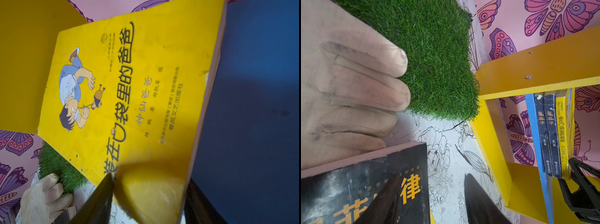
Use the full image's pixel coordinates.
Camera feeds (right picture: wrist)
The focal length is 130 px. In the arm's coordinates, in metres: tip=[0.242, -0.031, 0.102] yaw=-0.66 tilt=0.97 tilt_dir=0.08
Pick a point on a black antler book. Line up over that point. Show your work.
Black antler book: pixel (356, 184)
Spot straight below the gripper: (390, 165)
Error right in the picture ≈ -0.029 m
Error up in the picture ≈ -0.010 m
Picture right, in the arm's axes = (cos(yaw), sin(yaw)) = (cos(-0.66), sin(-0.66)) = (0.790, -0.613)
Picture up, in the arm's axes = (-sin(yaw), cos(yaw)) = (0.613, 0.790)
Move = error right × picture right + error up × picture up = -0.029 × (0.790, -0.613) + (-0.010) × (0.613, 0.790) = (-0.029, 0.010) m
Goal = tip + move = (0.242, -0.031) + (-0.029, 0.010) = (0.213, -0.021) m
Distance to move = √((-0.029)² + 0.010²) = 0.031 m
Lined up already (within 0.02 m)? 0.031 ≥ 0.02, so no
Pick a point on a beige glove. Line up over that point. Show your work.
Beige glove: pixel (317, 86)
Spot straight below the gripper: (390, 165)
Error right in the picture ≈ -0.061 m
Error up in the picture ≈ 0.069 m
Picture right, in the arm's axes = (cos(yaw), sin(yaw)) = (cos(-0.66), sin(-0.66)) = (0.790, -0.613)
Picture up, in the arm's axes = (-sin(yaw), cos(yaw)) = (0.613, 0.790)
Move = error right × picture right + error up × picture up = -0.061 × (0.790, -0.613) + 0.069 × (0.613, 0.790) = (-0.006, 0.092) m
Goal = tip + move = (0.242, -0.031) + (-0.006, 0.092) = (0.236, 0.061) m
Distance to move = √((-0.006)² + 0.092²) = 0.092 m
Lined up already (within 0.02 m)? 0.092 ≥ 0.02, so no
